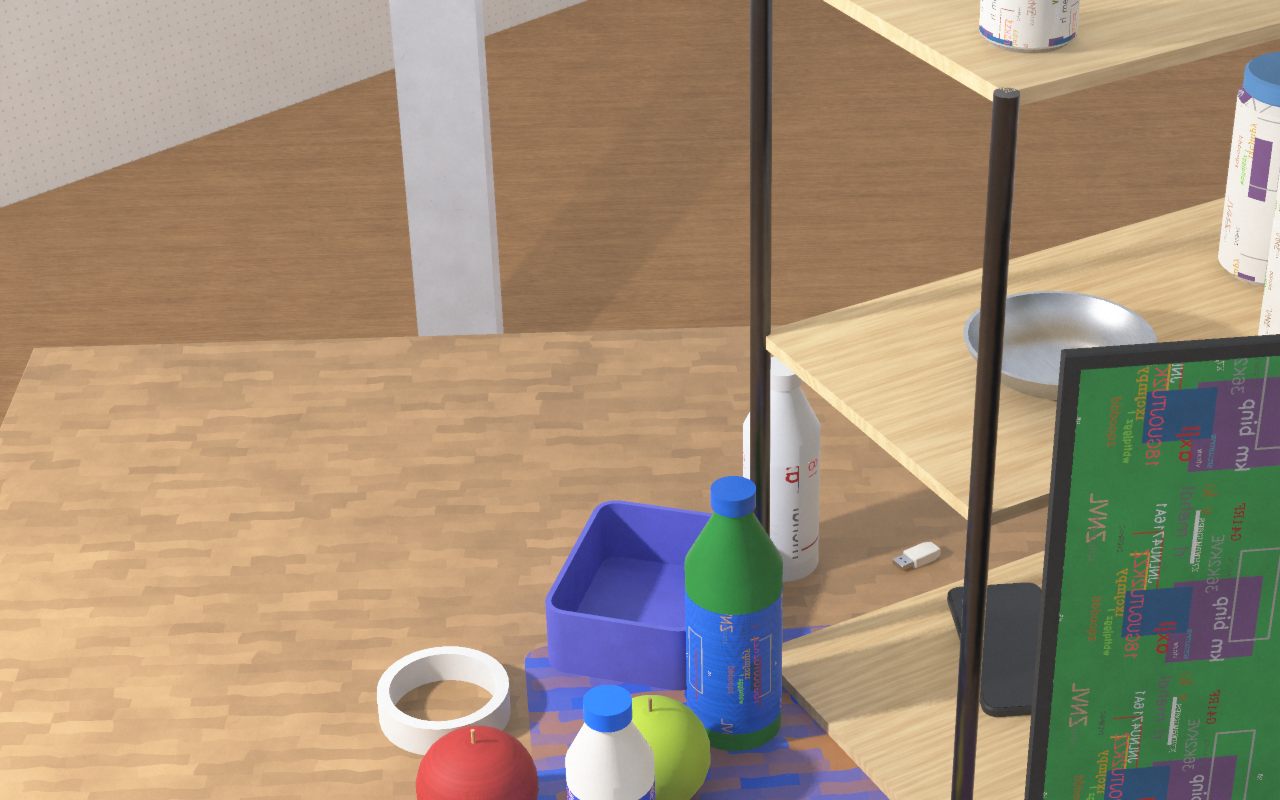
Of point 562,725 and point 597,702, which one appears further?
point 562,725

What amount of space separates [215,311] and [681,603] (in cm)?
184.4

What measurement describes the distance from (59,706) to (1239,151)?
91.1 centimetres

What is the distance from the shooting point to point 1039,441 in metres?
1.388

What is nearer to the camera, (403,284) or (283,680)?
(283,680)

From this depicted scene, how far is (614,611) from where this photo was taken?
1707 mm

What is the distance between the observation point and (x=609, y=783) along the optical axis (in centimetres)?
138.3

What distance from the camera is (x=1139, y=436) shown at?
1.203 m

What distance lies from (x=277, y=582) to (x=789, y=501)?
401mm

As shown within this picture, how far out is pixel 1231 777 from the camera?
133.5cm

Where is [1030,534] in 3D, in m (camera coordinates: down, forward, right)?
(0.106, 1.785, 0.307)

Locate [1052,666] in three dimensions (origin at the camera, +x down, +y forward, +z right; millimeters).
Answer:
(150, 1279, 232)

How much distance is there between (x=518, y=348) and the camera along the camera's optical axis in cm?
205.5

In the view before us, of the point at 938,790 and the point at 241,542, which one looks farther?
the point at 241,542

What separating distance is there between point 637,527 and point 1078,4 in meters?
0.655

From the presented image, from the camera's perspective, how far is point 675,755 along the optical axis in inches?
58.25

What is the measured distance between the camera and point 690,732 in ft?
4.894

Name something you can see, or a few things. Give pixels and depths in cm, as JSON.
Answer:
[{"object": "plug", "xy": [917, 556], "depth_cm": 174.8}]
